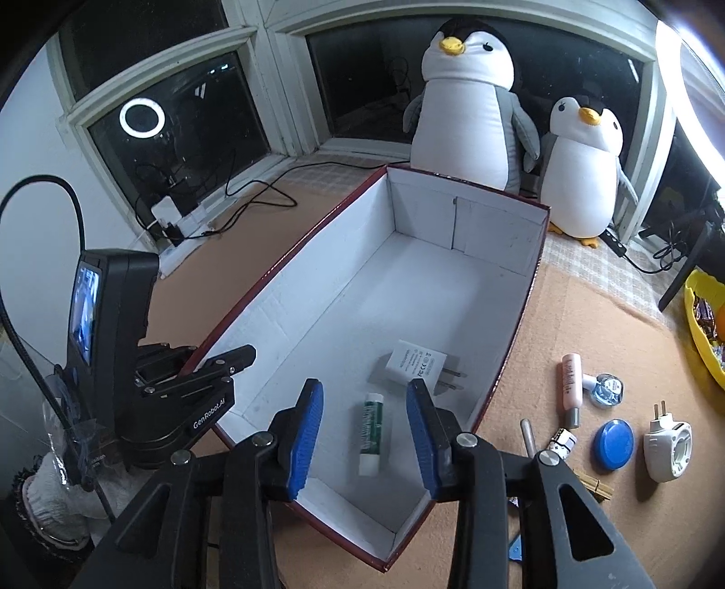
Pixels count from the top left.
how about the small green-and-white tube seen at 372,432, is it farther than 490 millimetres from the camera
nope
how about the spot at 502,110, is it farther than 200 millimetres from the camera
yep
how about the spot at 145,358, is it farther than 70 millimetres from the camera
yep
